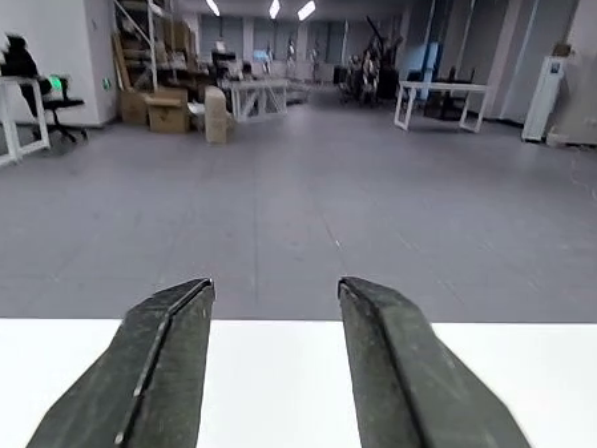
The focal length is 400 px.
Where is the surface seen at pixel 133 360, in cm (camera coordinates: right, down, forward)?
(-2.6, 2.2, 6.1)

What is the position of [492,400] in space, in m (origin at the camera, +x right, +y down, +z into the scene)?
(0.029, 0.026, 0.059)

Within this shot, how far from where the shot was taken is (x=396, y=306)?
0.075 metres

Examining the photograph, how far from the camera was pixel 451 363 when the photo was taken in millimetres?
63

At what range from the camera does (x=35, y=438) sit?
0.052 meters

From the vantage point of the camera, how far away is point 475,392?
5.9 centimetres

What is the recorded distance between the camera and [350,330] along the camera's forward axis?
3.42 inches

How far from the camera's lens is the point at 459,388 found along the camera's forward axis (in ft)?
0.194

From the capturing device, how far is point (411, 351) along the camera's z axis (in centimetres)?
6.4

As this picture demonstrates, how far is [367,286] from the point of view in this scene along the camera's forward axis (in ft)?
0.277

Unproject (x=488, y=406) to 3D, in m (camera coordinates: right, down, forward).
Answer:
(0.028, 0.027, 0.058)

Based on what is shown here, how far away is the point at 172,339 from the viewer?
6.8 cm
